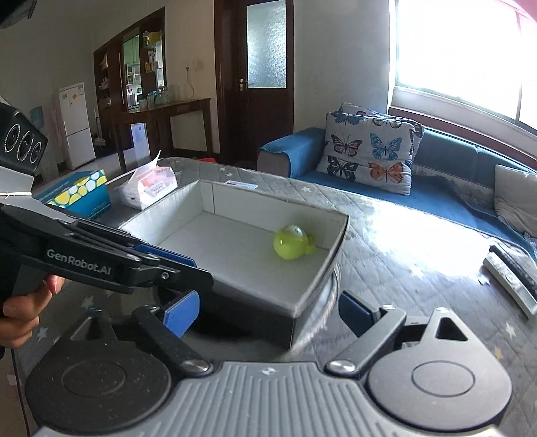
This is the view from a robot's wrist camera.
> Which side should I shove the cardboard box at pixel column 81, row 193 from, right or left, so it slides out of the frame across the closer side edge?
Right
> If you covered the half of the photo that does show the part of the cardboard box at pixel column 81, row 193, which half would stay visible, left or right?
Right
